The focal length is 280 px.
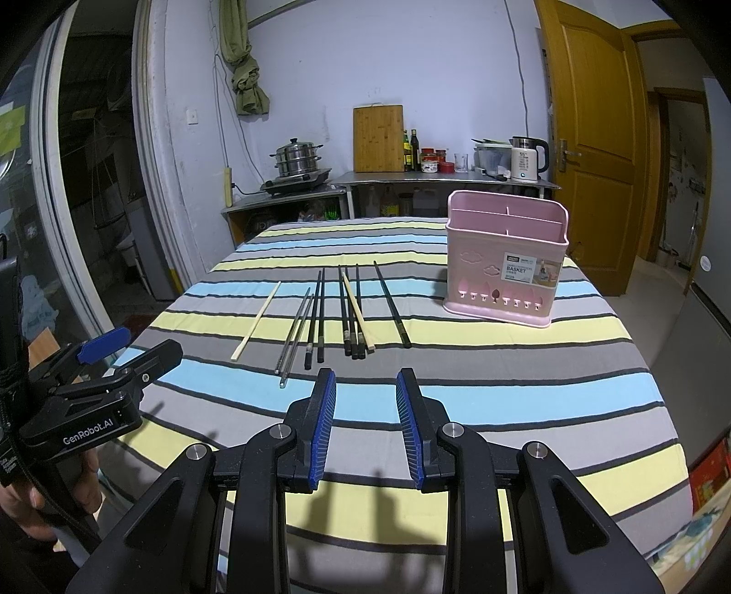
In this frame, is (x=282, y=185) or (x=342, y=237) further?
(x=282, y=185)

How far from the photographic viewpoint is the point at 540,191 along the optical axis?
1.131 m

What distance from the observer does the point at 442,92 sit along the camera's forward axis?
129.5 cm

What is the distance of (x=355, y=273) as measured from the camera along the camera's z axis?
1.540 feet

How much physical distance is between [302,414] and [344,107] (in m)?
1.875

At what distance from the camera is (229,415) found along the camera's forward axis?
241mm

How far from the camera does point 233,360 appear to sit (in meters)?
0.309

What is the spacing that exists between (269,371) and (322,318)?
0.341 ft

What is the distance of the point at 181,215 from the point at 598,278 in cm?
253.3

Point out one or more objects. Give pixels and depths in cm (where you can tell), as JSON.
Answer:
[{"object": "yellow wooden door", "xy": [594, 114]}, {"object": "pink basket", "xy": [505, 270], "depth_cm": 28.8}]

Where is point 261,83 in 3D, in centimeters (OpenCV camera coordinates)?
(-69.7, -151.4, 137.5)

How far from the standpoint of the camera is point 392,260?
19.38 inches

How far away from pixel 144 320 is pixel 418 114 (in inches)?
96.99

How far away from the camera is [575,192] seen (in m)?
1.144

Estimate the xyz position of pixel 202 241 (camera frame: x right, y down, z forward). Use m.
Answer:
(-0.871, -0.349, 1.316)

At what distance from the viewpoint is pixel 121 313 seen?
1.895 meters

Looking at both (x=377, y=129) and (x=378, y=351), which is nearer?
(x=378, y=351)
